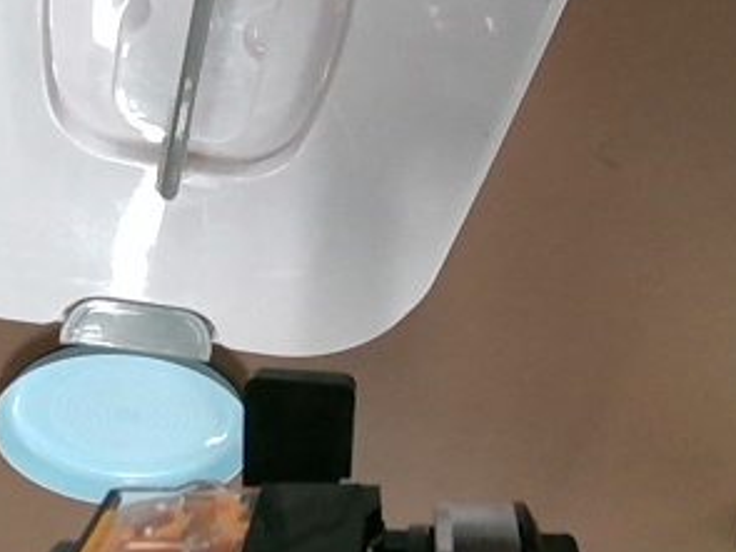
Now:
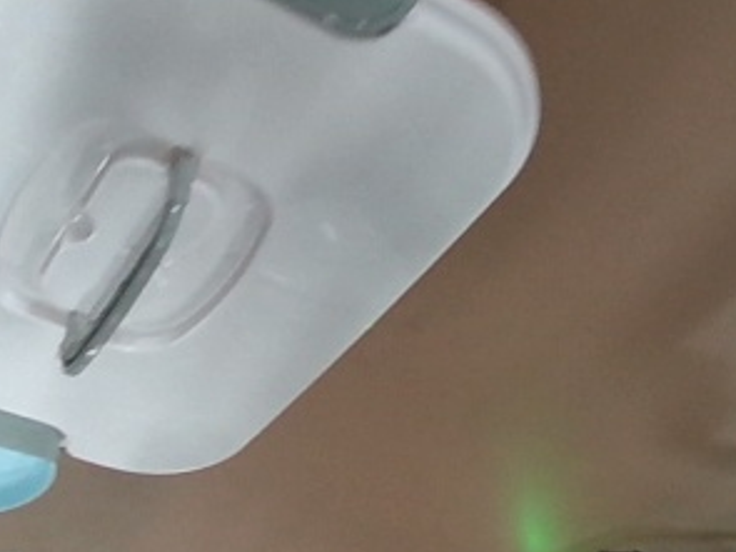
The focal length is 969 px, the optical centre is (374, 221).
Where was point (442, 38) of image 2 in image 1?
out of view
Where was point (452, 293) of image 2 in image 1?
[643, 103]
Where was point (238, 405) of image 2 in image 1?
[399, 234]
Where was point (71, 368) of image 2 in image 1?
[166, 187]
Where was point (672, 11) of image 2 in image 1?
out of view
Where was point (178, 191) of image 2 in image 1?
out of view
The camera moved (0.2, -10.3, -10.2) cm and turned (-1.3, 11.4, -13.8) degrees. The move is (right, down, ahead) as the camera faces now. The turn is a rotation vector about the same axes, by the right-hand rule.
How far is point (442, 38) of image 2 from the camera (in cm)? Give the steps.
Same point in image 1: out of view, so can't triangulate
Depth ≈ 33.6 cm
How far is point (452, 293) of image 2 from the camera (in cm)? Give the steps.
Same point in image 1: (643, 103)
Lens distortion: small
Corrected for the turn = (643, 103) rotated by (1.3, -11.4, 13.8) degrees = (468, 128)
Shift in y = 128 - 293 = -165 px
Pixels from centre = 128 - 221 = -93 px
Depth = (focal length · move down - pixels from centre · move ahead) / shift = (969 · (-10.3) - (-93) · (-10.2)) / (-165) = (-9980.7 - 948.6) / (-165) = -10929.3 / (-165) = 66.2 cm
